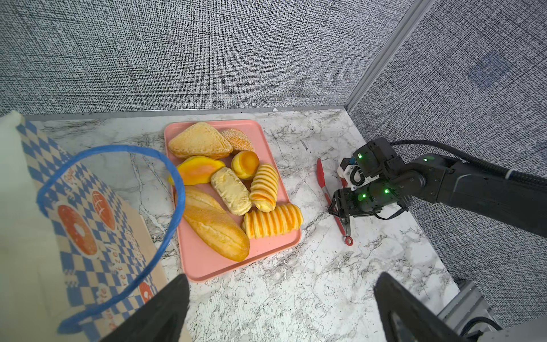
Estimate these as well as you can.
Query: Depth reading at point x=298, y=314, in mm? Tell me briefly.
Result: Point x=298, y=314 appears at a camera distance of 396 millimeters.
Query: Need depth of point x=439, y=65 from the camera. Use mm. Tell me briefly.
Result: From the viewpoint of this photo, point x=439, y=65 is 575 millimeters away.
Query: Could you estimate how far point x=446, y=131 is from the camera, in mm? Tell me briefly.
Result: Seen from the camera, point x=446, y=131 lies at a depth of 582 millimeters.
Query: Okay, how far behind point x=383, y=305 does point x=314, y=305 sit, in mm? Tell me briefly.
Result: The camera's distance to point x=314, y=305 is greater than its distance to point x=383, y=305 by 347 millimeters.
Query: What distance is point x=377, y=15 from the camera at, in mm? Tell me briefly.
Result: The distance from the camera to point x=377, y=15 is 571 millimeters.
Query: What's the spatial distance between point x=314, y=305 and point x=377, y=15, in mm? Tell me briefly.
Result: Point x=377, y=15 lies at a distance from point x=314, y=305 of about 759 millimeters.
